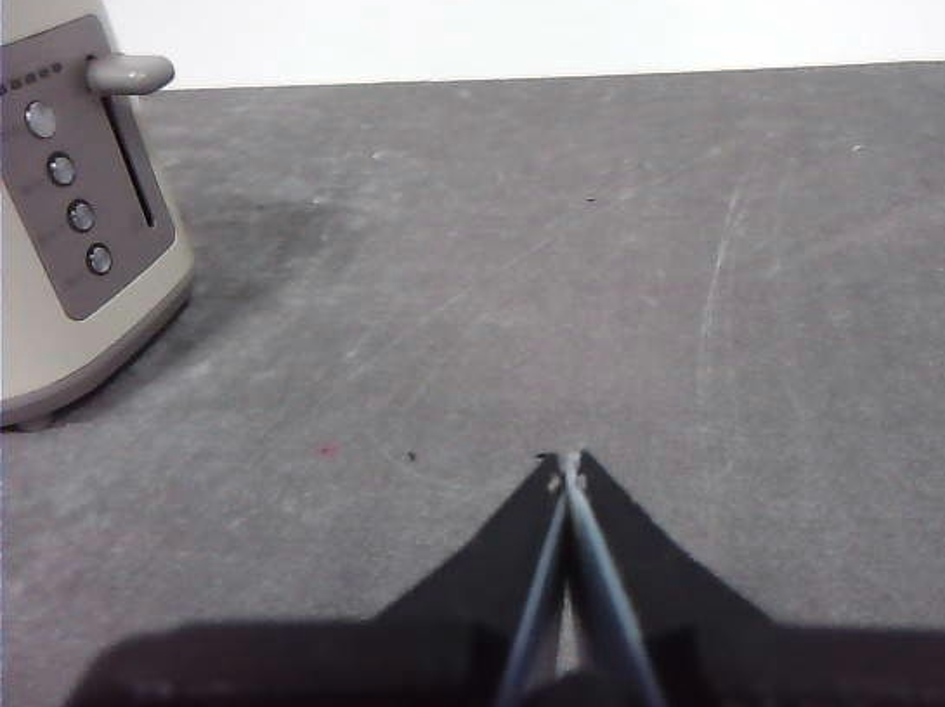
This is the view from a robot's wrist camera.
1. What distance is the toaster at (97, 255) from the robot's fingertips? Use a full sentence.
Measured at the fingertips, my distance to the toaster is 30.2 centimeters.
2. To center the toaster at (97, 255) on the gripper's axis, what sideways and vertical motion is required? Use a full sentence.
It's 20.3 centimeters left and 2.4 centimeters down in the gripper's frame.
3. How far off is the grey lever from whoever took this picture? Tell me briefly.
The grey lever sits 32.7 centimeters from the camera.
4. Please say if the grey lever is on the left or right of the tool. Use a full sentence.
With the gripper as reference, the grey lever sits to the left.
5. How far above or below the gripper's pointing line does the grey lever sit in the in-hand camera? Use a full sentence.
Measured in the wrist cam image, the grey lever's vertical distance from the end effector's aim line is 5.0 centimeters up.
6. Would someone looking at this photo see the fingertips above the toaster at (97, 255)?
No.
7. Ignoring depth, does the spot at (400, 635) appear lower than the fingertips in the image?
Yes.
